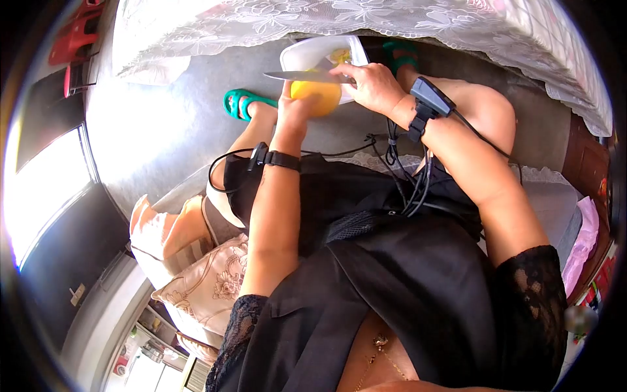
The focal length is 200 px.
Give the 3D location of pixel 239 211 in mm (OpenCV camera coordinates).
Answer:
(-148, 33, 361)

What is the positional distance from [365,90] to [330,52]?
0.354 meters

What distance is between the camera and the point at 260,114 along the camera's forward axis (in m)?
0.620

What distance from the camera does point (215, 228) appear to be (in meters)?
0.511

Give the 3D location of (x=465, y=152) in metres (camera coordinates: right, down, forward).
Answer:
(0.216, -0.060, 0.231)

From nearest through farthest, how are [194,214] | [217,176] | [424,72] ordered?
1. [217,176]
2. [194,214]
3. [424,72]

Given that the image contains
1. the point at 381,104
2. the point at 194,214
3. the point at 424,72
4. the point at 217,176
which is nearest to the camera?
the point at 381,104

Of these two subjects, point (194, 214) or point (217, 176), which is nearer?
point (217, 176)

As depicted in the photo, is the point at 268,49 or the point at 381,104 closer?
the point at 381,104

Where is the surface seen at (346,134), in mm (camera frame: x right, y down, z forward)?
(112, -233, 758)

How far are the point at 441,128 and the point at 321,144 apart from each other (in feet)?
1.920

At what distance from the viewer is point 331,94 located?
0.373m

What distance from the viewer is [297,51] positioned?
447mm

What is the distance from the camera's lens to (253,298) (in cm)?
22.5

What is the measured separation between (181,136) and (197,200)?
654 millimetres

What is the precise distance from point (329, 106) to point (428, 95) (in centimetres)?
21.1

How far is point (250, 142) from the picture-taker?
49.4cm

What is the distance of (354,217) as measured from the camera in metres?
0.340

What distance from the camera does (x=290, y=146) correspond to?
0.358 m

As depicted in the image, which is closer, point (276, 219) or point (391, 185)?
point (276, 219)

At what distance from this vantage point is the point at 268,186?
345mm

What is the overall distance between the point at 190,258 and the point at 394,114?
613 mm

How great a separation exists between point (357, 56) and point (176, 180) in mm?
1189
